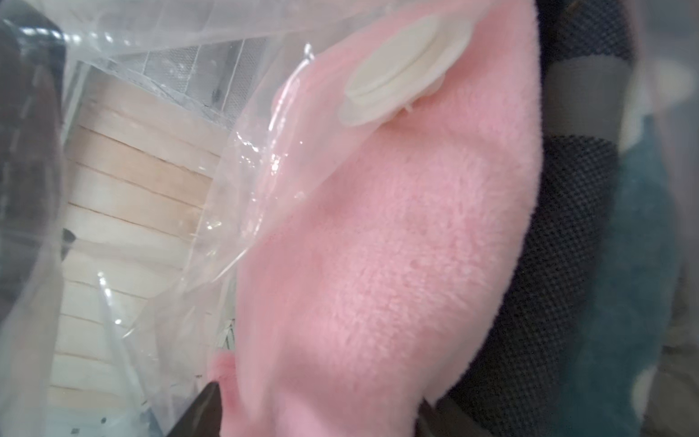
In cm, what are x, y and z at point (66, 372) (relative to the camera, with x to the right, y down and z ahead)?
(-56.6, 28.7, 53.0)

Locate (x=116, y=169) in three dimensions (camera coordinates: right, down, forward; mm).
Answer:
(-459, -91, 543)

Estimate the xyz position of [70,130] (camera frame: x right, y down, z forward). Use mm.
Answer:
(-518, -153, 503)

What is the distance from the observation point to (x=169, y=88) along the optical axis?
0.514 meters

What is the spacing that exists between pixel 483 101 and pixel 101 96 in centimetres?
68.4

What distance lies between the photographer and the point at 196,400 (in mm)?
75

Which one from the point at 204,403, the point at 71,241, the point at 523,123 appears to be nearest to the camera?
the point at 204,403

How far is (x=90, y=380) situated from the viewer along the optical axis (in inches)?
21.69

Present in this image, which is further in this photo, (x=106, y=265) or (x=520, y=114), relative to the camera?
(x=106, y=265)

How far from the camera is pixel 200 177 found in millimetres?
613

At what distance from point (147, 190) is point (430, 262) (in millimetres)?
653

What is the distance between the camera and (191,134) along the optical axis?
0.595m

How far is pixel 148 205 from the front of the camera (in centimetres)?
57.5

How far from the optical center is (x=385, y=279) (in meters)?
0.091

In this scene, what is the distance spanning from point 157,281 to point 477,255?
67.2 cm

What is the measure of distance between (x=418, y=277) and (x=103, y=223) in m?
0.682

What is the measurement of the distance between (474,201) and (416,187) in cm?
1.6

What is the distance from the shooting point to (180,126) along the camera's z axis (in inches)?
23.00

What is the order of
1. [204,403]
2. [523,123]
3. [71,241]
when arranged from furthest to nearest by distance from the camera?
1. [71,241]
2. [523,123]
3. [204,403]

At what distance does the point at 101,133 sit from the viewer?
1.722 ft

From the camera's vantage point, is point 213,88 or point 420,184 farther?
point 213,88

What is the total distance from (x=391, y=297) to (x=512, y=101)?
0.063 metres

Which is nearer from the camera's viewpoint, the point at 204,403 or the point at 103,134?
the point at 204,403
